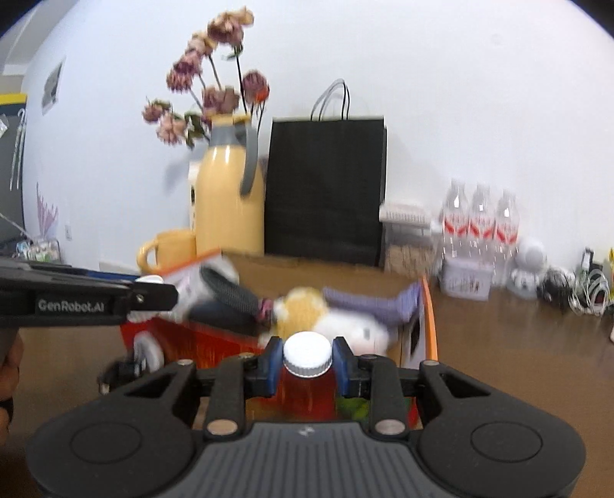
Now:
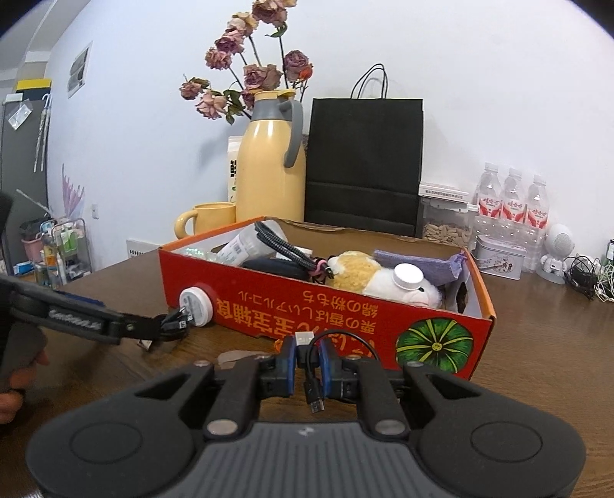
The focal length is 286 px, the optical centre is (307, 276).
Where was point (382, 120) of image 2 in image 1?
[341, 140]
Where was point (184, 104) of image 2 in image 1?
[148, 127]
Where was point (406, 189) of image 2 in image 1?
[368, 212]
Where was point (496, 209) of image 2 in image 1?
[463, 227]
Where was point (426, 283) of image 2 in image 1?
[374, 324]
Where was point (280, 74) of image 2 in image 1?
[238, 97]
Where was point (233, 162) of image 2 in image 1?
[192, 188]
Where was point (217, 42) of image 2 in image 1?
[175, 66]
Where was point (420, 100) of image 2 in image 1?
[381, 120]
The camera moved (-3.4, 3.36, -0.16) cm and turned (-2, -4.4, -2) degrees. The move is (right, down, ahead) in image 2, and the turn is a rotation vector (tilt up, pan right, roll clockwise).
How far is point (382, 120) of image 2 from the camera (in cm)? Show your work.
Match in image 1: (341, 140)
Lens distortion: too large to triangulate
Depth by eye ≈ 50.5 cm
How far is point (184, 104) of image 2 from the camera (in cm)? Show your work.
Match in image 1: (148, 127)
Lens distortion: too large to triangulate
Depth by eye ≈ 81.1 cm
